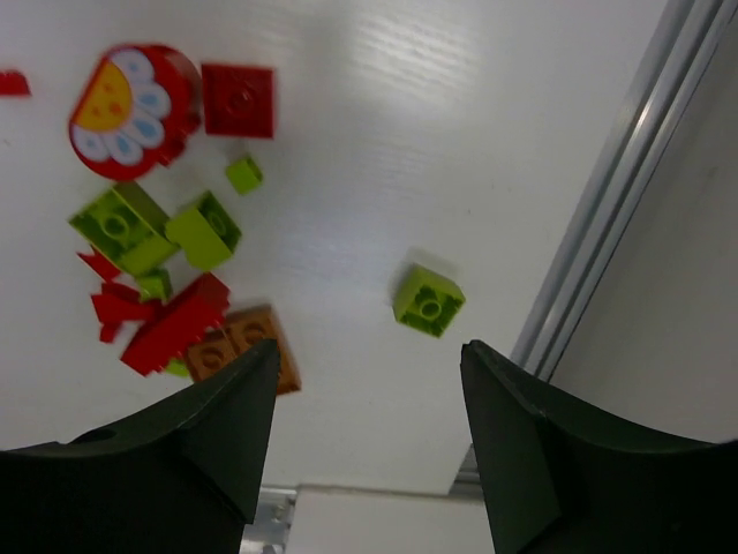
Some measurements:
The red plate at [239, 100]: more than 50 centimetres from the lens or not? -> No.
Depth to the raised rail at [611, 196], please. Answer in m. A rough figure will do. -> 0.28 metres.
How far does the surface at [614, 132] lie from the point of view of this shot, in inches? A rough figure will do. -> 10 inches.
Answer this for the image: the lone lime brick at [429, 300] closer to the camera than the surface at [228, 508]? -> No.
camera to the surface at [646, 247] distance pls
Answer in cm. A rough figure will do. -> 30 centimetres.
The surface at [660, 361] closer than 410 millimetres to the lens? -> Yes.
